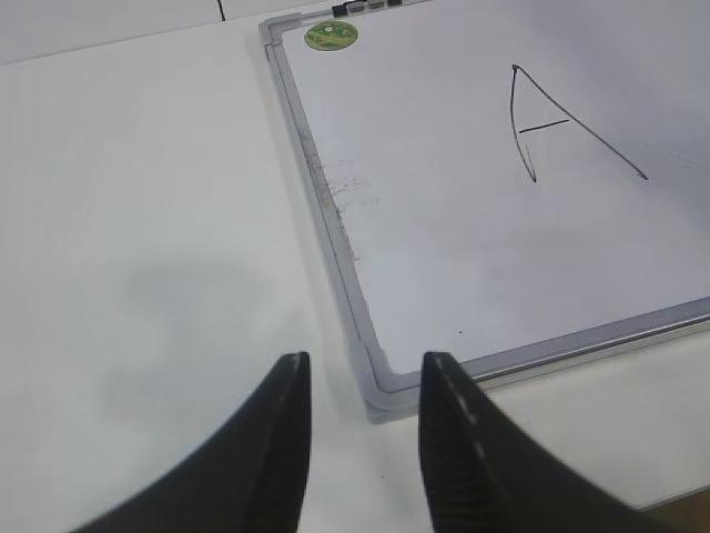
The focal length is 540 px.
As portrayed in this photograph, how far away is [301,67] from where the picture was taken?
52.9cm

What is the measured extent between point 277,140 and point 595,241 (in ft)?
0.876

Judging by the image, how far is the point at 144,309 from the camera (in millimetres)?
374

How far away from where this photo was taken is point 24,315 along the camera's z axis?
37.7 cm

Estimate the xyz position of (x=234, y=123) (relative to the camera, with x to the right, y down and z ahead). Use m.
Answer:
(-0.109, -0.113, 0.495)

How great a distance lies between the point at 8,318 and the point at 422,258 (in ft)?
0.940

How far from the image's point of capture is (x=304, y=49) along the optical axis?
547mm

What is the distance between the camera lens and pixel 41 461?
312 millimetres

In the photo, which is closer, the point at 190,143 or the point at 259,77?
the point at 190,143

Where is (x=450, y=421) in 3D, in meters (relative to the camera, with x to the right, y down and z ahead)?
(0.016, 0.029, 0.090)

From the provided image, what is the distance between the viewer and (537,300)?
0.350m

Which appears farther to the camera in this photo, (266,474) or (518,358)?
(518,358)

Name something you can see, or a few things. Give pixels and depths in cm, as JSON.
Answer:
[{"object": "board", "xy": [445, 223], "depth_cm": 39.3}, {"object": "desk", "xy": [134, 200], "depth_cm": 44.2}, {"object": "green sticker", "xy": [333, 36], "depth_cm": 55.8}]

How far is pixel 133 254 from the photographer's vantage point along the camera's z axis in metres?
0.405

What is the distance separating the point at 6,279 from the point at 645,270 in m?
0.444

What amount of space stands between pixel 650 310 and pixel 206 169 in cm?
34.5

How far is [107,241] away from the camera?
16.37 inches

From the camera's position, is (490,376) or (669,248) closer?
(490,376)
